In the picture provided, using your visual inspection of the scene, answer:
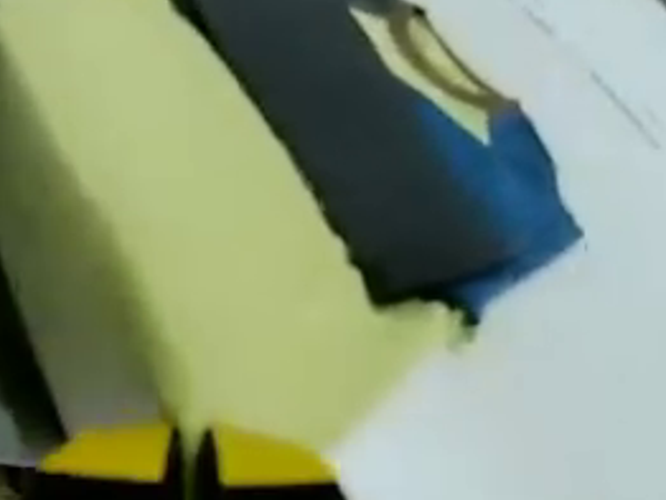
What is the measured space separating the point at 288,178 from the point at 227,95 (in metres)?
0.067

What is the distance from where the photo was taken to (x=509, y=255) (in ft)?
1.014

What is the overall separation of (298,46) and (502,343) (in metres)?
0.231

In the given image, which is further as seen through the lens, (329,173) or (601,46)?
(601,46)

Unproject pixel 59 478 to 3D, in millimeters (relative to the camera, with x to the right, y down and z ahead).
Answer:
(-45, 42, 80)

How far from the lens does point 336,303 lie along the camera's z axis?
0.838ft

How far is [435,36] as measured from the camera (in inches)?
16.29

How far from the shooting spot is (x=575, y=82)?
1.590 ft

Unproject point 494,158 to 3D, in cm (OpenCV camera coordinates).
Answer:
(11.3, -5.8, 35.5)

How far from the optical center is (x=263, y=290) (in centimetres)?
24.2

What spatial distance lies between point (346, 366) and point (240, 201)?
0.315 feet

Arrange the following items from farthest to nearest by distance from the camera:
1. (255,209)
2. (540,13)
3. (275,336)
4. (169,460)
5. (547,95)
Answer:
(540,13), (547,95), (255,209), (275,336), (169,460)

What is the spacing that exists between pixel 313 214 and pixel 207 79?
10.5cm

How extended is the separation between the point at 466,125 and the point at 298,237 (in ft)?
0.552

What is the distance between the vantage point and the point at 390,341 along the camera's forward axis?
0.845ft

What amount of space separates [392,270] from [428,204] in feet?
0.180

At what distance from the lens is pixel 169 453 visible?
0.100m

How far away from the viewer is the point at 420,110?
1.162ft

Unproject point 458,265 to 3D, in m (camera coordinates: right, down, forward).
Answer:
(0.070, 0.010, 0.292)

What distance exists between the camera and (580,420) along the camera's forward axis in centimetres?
27.0

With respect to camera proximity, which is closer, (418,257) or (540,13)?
(418,257)

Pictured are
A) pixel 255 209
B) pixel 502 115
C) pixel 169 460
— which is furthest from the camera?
pixel 502 115

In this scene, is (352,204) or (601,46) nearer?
(352,204)
